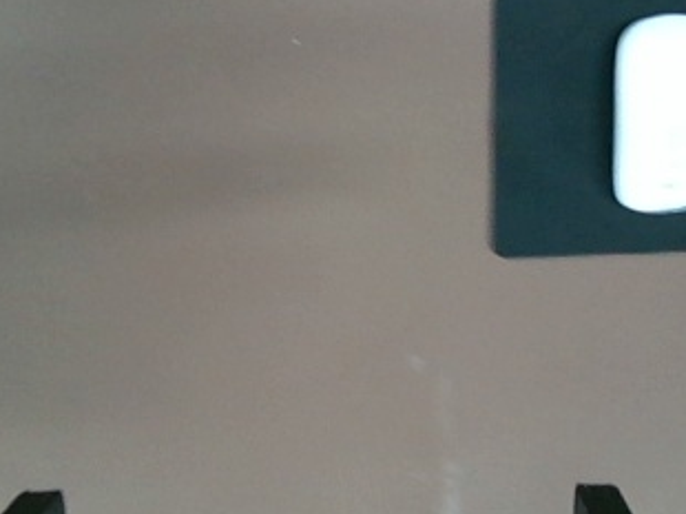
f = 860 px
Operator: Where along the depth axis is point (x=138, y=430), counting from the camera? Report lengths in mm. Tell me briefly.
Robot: The estimated depth of point (x=138, y=430) from the camera is 574 mm.
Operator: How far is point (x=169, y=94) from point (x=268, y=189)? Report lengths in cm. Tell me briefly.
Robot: Going straight from point (x=169, y=94) to point (x=268, y=189) covers 7.7 cm.
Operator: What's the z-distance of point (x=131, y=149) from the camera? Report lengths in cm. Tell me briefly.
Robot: In camera coordinates, point (x=131, y=149) has a depth of 48.6 cm.
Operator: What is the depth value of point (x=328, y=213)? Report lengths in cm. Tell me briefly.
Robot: The camera is separated from point (x=328, y=213) by 50.0 cm.
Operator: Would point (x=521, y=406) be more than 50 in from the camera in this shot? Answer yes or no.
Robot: no
